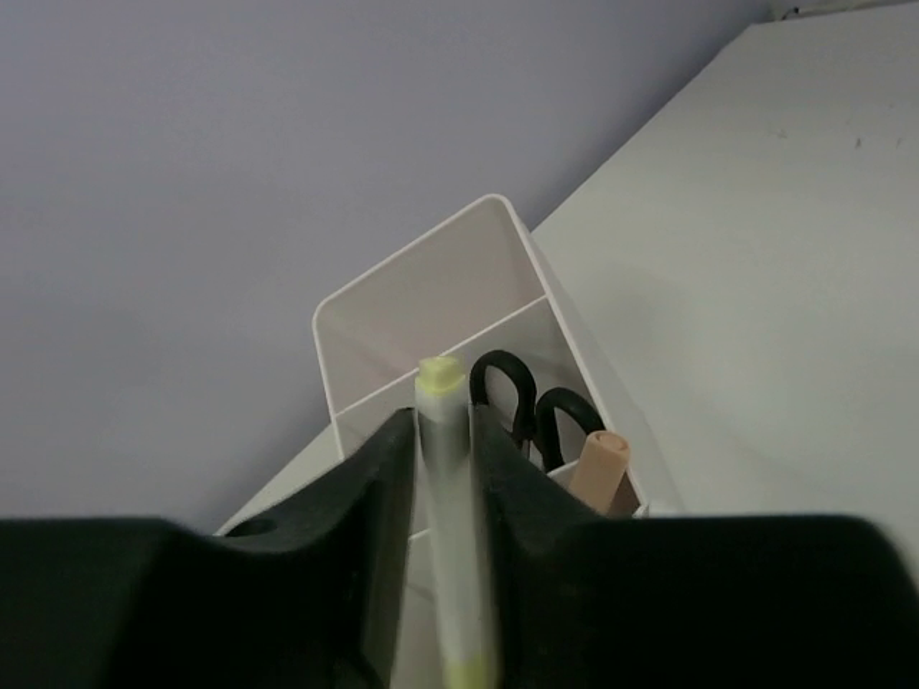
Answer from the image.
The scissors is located 5 cm from the end effector's fingertips.
